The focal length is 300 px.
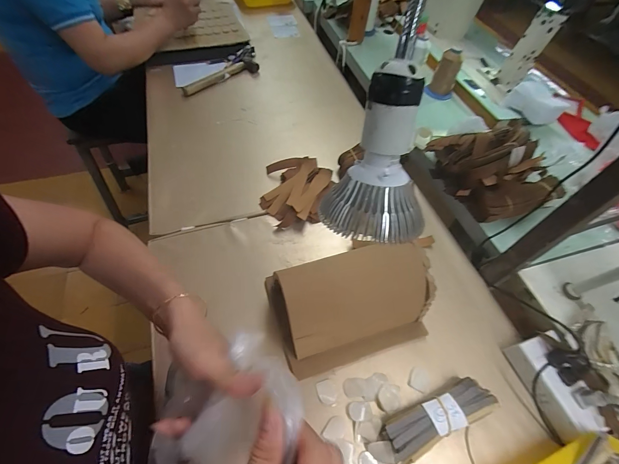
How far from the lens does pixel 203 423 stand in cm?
21.9

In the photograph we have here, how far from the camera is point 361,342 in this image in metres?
0.43

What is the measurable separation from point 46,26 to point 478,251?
3.283 ft

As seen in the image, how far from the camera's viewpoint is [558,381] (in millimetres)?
392

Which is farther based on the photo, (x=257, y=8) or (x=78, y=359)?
(x=257, y=8)

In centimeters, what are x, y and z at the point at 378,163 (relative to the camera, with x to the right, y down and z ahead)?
(5.3, -5.2, 22.9)

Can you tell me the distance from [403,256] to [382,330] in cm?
11.8

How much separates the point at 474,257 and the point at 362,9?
0.68m

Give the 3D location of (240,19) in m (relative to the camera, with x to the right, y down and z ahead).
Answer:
(-0.207, -0.633, 0.890)

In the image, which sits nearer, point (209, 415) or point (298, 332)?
point (209, 415)

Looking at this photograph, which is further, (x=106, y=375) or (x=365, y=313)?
(x=365, y=313)

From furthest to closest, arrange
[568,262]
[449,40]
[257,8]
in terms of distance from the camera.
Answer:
[257,8], [449,40], [568,262]

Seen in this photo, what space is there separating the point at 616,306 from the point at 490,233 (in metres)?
0.20

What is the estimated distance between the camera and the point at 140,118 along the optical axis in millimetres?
848

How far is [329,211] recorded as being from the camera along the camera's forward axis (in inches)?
9.79

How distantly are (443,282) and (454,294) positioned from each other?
0.081ft

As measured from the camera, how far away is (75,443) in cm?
21.0

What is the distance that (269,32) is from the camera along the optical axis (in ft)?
2.83

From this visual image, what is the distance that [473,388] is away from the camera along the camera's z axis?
38.0 centimetres

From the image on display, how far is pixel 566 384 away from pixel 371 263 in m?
0.29

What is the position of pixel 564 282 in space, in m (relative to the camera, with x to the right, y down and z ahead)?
(0.406, 0.080, 0.475)

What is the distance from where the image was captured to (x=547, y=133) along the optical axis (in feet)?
2.24

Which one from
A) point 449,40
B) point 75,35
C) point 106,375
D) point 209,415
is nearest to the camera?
point 209,415
